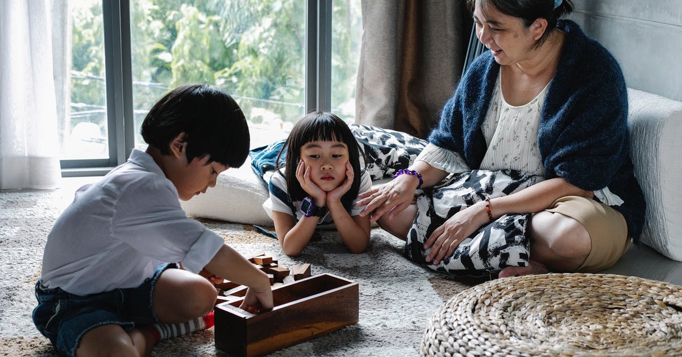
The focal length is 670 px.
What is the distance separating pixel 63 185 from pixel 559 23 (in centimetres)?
218

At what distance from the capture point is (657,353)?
1.07 meters

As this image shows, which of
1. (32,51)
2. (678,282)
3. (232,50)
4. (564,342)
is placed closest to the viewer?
(564,342)

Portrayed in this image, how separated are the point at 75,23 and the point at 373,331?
2295 millimetres

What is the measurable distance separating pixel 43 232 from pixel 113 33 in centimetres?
125

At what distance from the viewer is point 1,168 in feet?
9.23

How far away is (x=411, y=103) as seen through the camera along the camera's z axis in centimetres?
324

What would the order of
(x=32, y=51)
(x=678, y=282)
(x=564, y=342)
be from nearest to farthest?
1. (x=564, y=342)
2. (x=678, y=282)
3. (x=32, y=51)

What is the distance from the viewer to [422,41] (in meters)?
3.26

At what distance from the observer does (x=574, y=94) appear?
5.75ft

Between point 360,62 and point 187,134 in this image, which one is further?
point 360,62

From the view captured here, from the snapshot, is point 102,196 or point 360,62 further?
point 360,62

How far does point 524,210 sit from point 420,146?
0.83 m

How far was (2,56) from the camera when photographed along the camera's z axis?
8.98 feet

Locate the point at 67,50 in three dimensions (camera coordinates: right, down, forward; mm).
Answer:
(-1231, -573, 2994)

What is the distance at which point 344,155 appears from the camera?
1980 mm

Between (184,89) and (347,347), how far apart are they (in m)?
0.63

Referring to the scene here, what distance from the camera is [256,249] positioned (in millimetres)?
2092

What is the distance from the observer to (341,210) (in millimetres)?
1975

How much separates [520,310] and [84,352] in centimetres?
83

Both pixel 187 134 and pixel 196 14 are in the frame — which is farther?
pixel 196 14

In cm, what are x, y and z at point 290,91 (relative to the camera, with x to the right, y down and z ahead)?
(-27, -45, 347)

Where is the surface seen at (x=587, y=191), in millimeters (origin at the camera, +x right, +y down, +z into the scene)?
(655, 35, 1769)
